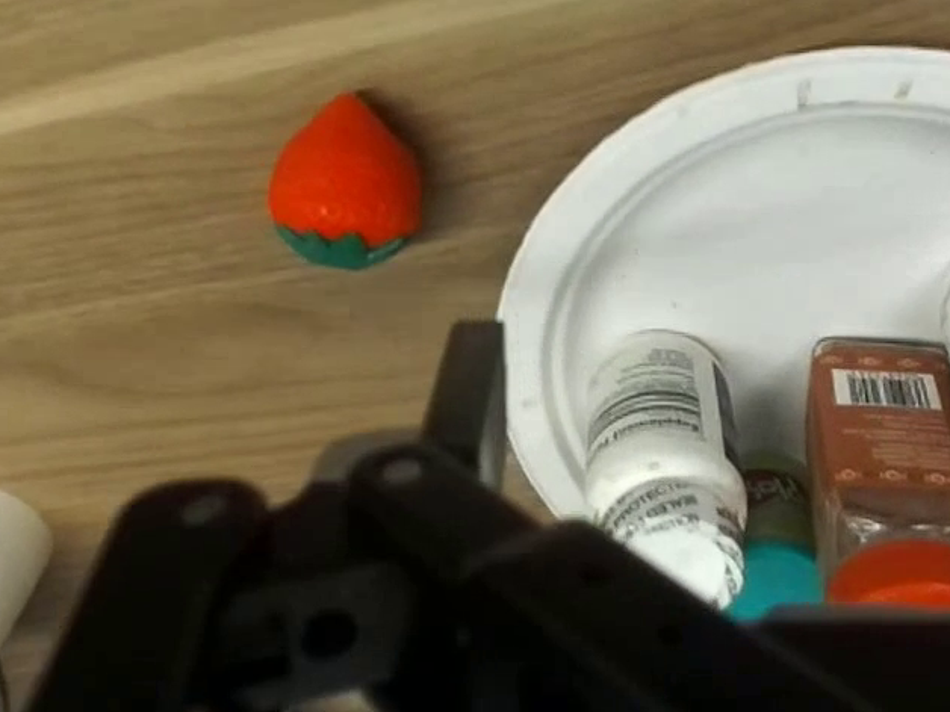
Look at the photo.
[request] Is the breadth of the strawberry plush toy smaller than 0.7 inches?
a) No
b) Yes
[reply] a
